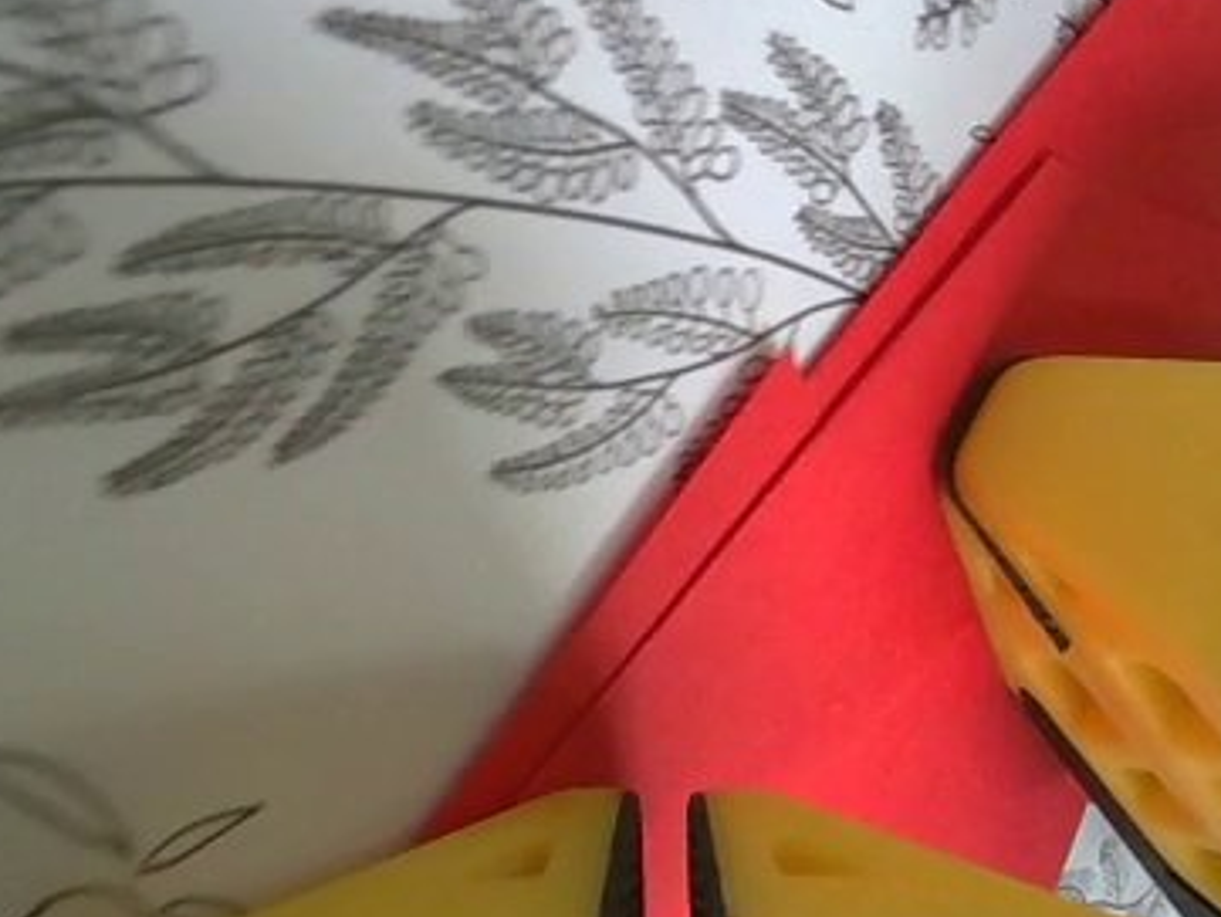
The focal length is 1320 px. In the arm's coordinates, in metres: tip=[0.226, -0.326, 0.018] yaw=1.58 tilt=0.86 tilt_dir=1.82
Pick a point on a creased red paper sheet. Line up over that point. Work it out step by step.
Creased red paper sheet: at (786, 641)
Where the gripper would land: (662, 846)
Offset right in the picture ≈ 0.023 m
Offset up in the picture ≈ 0.005 m
Picture right, in the arm's axes = (cos(yaw), sin(yaw)) = (cos(1.58), sin(1.58)) = (-0.009, 1.000)
Picture up, in the arm's axes = (-sin(yaw), cos(yaw)) = (-1.000, -0.009)
Move = offset right × picture right + offset up × picture up = 0.023 × (-0.009, 1.000) + 0.005 × (-1.000, -0.009) = (-0.005, 0.023) m
Goal = tip + move = (0.226, -0.326) + (-0.005, 0.023) = (0.221, -0.303) m
Length of the move = √((-0.005)² + 0.023²) = 0.024 m
Lined up before moving (within 0.02 m)? 0.024 ≥ 0.02, so no
